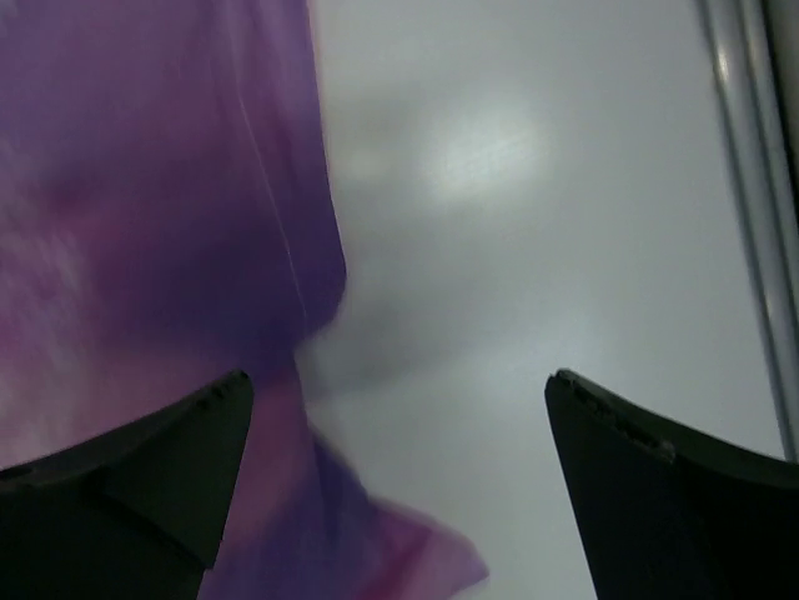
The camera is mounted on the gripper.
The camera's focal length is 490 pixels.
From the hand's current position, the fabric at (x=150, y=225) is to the left.
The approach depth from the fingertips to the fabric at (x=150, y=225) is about 14 cm.
